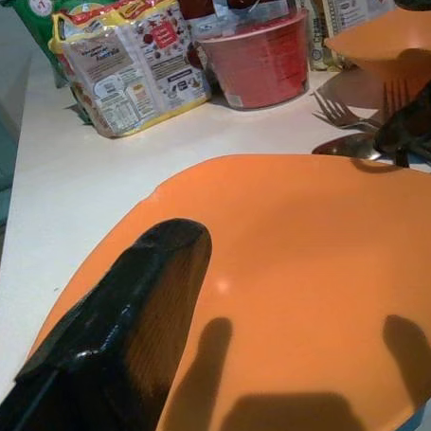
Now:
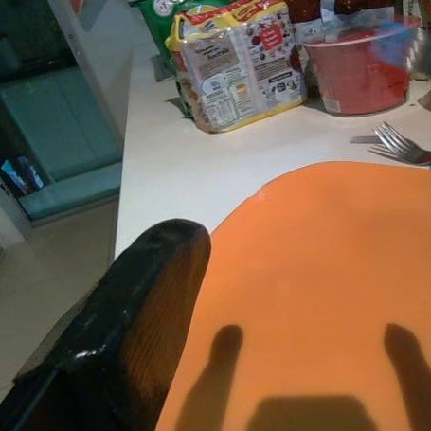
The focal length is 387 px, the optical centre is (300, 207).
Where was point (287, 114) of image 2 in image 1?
[192, 112]
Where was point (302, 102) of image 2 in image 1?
[207, 100]
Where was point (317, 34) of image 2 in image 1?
[213, 30]
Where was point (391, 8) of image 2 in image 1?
[284, 1]
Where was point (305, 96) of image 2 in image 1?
[209, 93]
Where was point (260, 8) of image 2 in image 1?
[149, 5]
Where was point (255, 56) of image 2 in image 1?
[149, 55]
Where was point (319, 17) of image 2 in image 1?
[213, 12]
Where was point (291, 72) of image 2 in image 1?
[190, 70]
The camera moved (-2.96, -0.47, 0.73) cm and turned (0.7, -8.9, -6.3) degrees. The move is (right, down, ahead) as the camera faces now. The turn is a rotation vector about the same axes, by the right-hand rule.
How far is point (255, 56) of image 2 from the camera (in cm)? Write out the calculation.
In image 1: (149, 55)
Lens distortion: small
Without the rotation = (149, 55) rotated by (-0.7, 8.9, 6.3) degrees = (231, 55)
Disparity in x = 231 - 255 = -24 px
Pixels from centre = 231 - 300 = -69 px
Depth = (focal length * move right - pixels from centre * move ahead) / disparity = (387 * (-2.96) - (-69) * 0.73) / (-24) = (-1145.52 - (-50.37)) / (-24) = -1095.15 / (-24) = 45.6 cm
